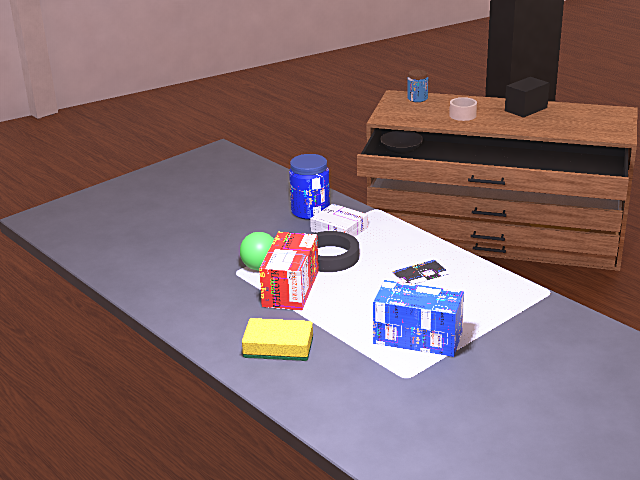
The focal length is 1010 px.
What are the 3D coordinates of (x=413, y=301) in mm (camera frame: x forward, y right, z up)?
(1516, 140, -92)

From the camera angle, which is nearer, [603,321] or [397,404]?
[397,404]

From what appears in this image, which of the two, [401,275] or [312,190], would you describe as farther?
[312,190]

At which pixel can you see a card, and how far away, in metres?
(421,272), 1.737 metres

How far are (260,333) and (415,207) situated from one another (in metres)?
1.927

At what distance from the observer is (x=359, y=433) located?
137.8 cm

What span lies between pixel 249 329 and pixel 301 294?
122 millimetres

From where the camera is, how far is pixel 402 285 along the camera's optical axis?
155.6 centimetres

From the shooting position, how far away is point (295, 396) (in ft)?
4.765

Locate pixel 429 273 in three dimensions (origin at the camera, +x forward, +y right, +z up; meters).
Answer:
(1.733, 0.188, -0.057)

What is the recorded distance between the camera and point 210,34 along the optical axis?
5.097 meters

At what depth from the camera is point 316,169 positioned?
1.870 m

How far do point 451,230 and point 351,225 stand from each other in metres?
1.624

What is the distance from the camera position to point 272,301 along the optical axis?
164.8 centimetres

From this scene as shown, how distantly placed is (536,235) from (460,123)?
1.475ft

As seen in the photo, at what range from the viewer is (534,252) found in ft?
11.335

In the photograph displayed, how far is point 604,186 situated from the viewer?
3046 millimetres

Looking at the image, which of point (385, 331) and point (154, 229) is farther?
point (154, 229)
